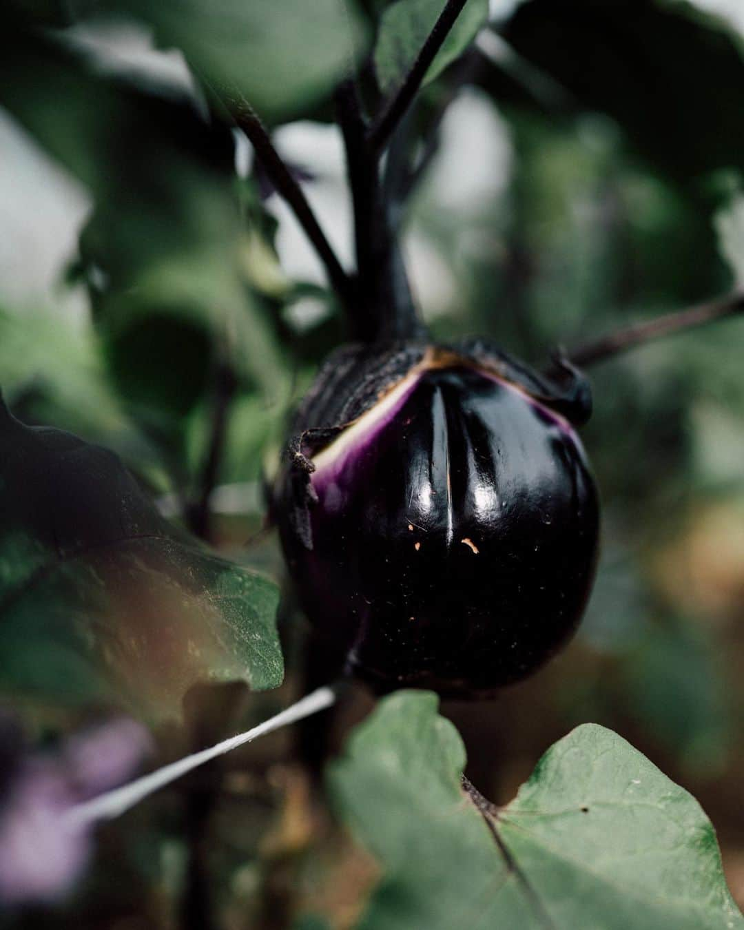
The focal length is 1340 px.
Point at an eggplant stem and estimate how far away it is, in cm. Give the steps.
Pixel: (373, 237)
Opposite edges: (347, 81), (392, 337)
Size in the image = √((392 − 347)² + (337 − 81)²) = 260 px
Real size ≈ 8.9 cm
Depth = focal length × real size / size in the image = 1340 × 8.9 / 260 = 45.9 cm
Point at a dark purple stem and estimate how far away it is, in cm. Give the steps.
Pixel: (287, 190)
Opposite edges: (230, 89), (353, 302)
Size in the image = √((353 − 230)² + (302 − 89)²) = 246 px
Real size ≈ 7.7 cm
Depth = focal length × real size / size in the image = 1340 × 7.7 / 246 = 41.9 cm
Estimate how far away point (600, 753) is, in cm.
38.6
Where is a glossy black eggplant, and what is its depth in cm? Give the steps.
Pixel: (440, 515)
Opposite edges: (415, 345), (465, 694)
Size in the image = √((465 − 415)² + (694 − 345)²) = 353 px
Real size ≈ 10.6 cm
Depth = focal length × real size / size in the image = 1340 × 10.6 / 353 = 40.2 cm
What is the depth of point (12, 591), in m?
0.339
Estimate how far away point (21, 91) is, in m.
0.400
